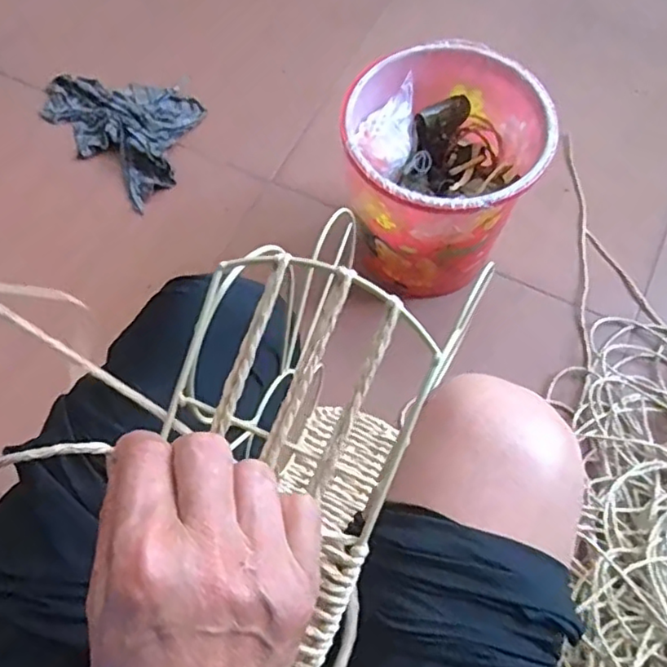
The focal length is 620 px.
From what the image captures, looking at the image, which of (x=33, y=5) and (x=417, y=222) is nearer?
(x=417, y=222)

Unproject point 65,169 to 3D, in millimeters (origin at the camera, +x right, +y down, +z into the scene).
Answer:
(-440, -270, 1024)

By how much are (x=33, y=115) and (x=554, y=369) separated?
3.058 ft

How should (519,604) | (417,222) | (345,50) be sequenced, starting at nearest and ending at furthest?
(519,604) → (417,222) → (345,50)

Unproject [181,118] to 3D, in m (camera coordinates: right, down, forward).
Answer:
(-0.256, -0.361, 1.048)

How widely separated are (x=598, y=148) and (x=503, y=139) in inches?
11.94

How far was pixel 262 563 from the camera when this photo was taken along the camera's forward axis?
246mm

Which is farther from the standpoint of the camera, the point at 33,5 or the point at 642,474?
the point at 33,5

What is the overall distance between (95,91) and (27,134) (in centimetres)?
13.9

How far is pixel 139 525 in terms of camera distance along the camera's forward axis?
0.777ft

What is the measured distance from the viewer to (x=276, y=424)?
0.962 feet

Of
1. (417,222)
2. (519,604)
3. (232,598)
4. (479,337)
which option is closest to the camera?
(232,598)

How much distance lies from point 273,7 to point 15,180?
1.828 feet

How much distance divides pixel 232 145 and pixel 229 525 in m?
0.88

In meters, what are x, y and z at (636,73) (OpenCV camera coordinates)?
(0.523, -0.449, 1.077)

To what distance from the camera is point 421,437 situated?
1.231ft

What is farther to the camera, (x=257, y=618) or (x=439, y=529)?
(x=439, y=529)

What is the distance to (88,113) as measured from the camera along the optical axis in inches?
41.48

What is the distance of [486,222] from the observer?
2.431 ft

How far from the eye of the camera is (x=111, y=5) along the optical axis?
1154mm

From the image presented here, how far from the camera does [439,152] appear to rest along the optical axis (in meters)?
0.84

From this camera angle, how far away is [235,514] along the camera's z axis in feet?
0.83

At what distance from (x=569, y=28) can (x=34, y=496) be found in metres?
1.15
